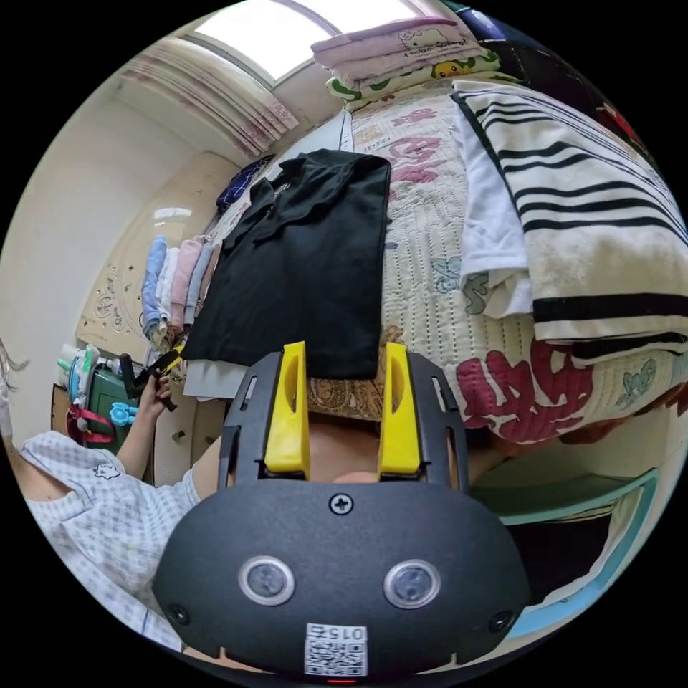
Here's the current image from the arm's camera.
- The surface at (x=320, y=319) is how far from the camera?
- 9.1 in
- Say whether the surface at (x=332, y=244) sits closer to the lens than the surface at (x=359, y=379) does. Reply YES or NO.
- NO
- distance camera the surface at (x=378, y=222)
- 9.4 in
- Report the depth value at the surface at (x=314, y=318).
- 9.3 in
